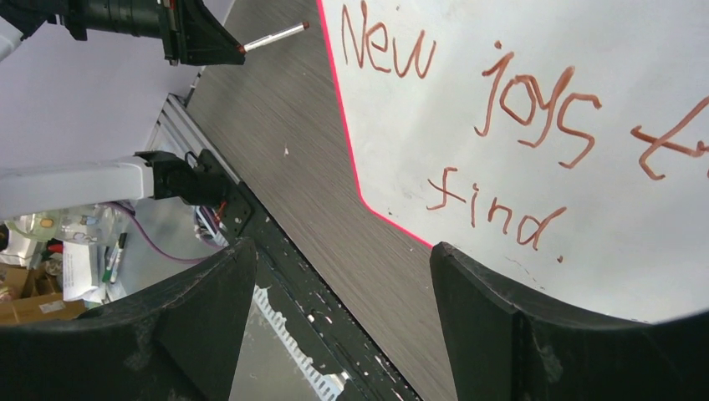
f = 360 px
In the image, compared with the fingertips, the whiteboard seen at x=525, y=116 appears higher.
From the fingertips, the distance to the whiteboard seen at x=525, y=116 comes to 16.0 cm.
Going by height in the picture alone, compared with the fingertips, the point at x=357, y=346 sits lower.
